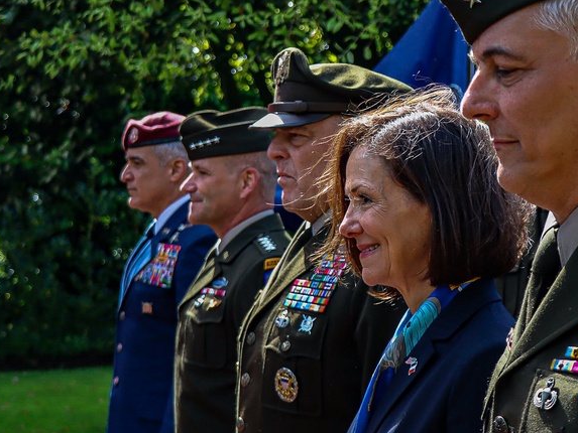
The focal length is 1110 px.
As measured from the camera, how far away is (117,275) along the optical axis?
509 inches

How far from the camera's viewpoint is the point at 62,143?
39.8 feet

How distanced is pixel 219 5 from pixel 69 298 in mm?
6360

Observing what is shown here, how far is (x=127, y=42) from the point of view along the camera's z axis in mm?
7580

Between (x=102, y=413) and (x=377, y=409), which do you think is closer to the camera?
(x=377, y=409)

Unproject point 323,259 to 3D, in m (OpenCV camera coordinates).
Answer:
(0.10, 0.13, 3.35)

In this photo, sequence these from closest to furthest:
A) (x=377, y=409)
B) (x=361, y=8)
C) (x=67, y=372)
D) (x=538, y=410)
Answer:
(x=538, y=410), (x=377, y=409), (x=361, y=8), (x=67, y=372)

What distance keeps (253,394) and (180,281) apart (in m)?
1.82

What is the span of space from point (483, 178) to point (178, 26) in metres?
5.06

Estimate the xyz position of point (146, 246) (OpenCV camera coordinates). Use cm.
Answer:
(-71, 15, 559)

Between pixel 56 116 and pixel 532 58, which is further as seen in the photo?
pixel 56 116

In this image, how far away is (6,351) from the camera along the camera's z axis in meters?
13.1

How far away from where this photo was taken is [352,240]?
2.78 m

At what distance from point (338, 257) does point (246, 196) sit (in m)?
1.33

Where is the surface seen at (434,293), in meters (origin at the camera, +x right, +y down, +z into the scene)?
(0.34, 0.18, 2.60)

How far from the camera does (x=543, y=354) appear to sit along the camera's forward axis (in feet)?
5.63

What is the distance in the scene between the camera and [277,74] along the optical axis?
3862 mm

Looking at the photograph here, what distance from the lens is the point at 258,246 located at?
4321mm

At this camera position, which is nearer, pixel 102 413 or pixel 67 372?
pixel 102 413

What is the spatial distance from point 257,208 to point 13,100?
25.6 ft

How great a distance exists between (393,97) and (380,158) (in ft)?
2.10

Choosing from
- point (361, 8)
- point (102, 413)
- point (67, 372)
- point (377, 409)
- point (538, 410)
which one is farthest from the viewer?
point (67, 372)

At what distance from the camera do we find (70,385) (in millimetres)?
11961
